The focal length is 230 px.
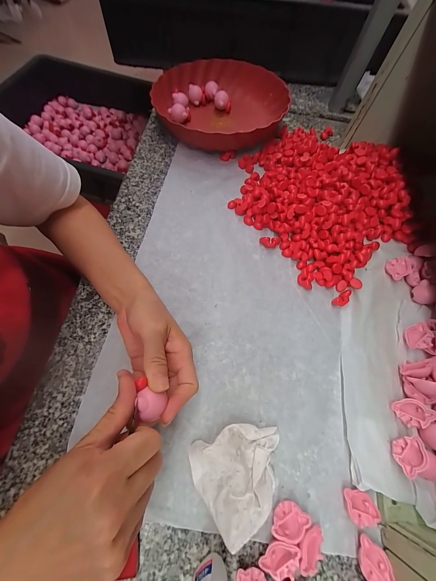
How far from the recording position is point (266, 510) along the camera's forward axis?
0.721ft

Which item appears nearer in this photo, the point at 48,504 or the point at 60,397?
the point at 48,504

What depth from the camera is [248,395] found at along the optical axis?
277 mm

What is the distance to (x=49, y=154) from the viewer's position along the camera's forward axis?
0.247 meters

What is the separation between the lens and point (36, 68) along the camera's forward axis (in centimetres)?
79.1

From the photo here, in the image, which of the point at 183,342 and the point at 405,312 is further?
the point at 405,312

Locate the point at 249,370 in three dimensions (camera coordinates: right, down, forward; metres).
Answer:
(0.039, 0.099, 0.289)

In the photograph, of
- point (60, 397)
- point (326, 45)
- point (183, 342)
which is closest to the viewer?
point (183, 342)

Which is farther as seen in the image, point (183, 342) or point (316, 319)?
point (316, 319)

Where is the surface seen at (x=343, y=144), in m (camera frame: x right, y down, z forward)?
(0.240, -0.278, 0.445)

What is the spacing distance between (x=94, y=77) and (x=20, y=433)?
1.026m

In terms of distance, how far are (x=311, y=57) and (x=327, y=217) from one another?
678mm

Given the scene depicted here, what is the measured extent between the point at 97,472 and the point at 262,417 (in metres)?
0.181

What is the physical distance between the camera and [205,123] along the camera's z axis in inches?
18.51

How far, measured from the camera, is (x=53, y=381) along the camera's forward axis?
268 millimetres

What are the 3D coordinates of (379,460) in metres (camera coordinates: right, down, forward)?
(0.171, 0.179, 0.247)

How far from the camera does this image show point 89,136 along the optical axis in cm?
73.0

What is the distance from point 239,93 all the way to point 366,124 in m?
0.255

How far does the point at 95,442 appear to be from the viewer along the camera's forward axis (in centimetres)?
17.0

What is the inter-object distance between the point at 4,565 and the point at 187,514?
0.147 metres

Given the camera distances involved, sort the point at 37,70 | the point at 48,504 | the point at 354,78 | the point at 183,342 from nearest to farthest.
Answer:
the point at 48,504
the point at 183,342
the point at 354,78
the point at 37,70

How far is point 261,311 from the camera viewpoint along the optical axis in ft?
1.040

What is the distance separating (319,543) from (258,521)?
66 millimetres
